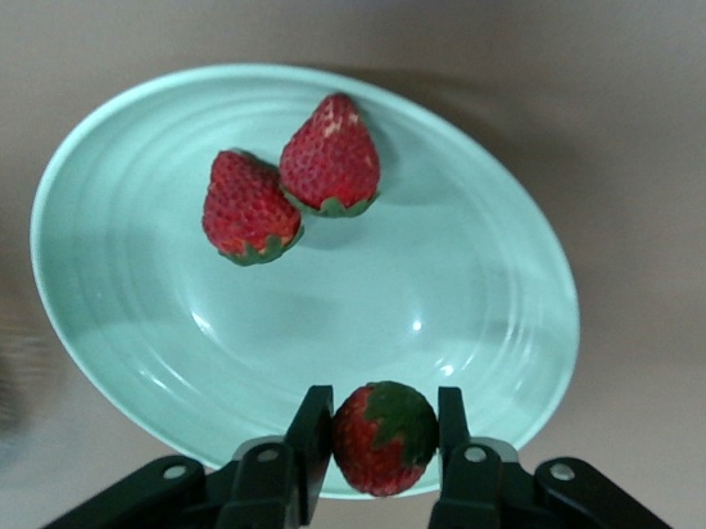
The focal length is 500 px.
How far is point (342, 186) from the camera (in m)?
0.148
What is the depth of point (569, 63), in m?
0.150
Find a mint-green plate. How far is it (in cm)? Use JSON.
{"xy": [440, 288], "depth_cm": 19.2}
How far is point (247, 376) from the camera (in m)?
0.226
